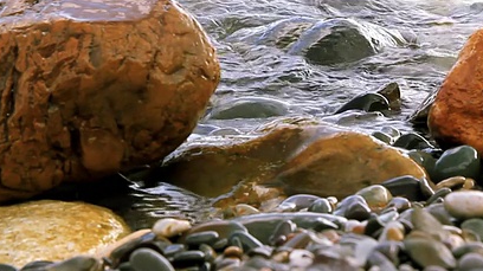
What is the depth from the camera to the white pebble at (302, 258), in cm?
230.1
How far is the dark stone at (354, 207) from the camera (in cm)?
284.6
